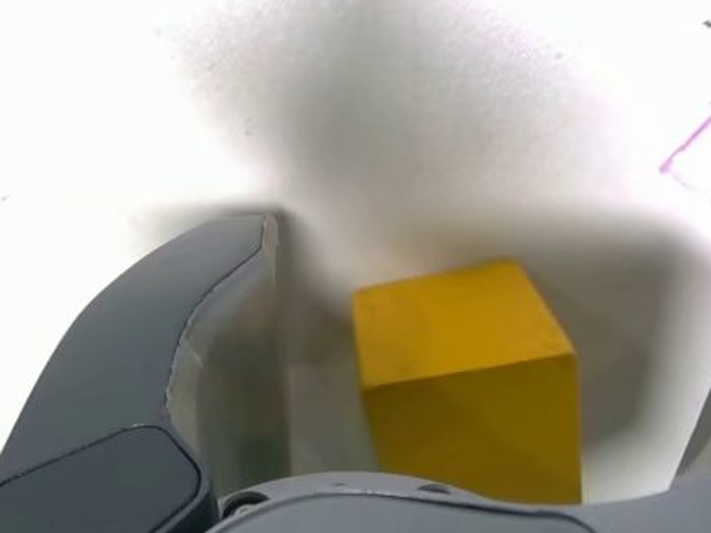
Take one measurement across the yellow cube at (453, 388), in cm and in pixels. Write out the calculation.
Actual span ≈ 3.9 cm
Edges: (363, 397), (577, 378)
Apparent span = √((577 − 363)² + (397 − 378)²) = 215 px
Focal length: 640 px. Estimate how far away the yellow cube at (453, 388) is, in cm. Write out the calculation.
Distance = focal length × actual span / apparent span = 640 × 3.9 / 215 = 11.6 cm
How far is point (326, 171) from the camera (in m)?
0.14
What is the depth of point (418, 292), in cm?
14.5
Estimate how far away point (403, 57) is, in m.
0.13
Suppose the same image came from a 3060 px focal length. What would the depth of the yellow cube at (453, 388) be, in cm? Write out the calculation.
Distance = focal length × actual span / apparent span = 3060 × 3.9 / 215 = 55.5 cm
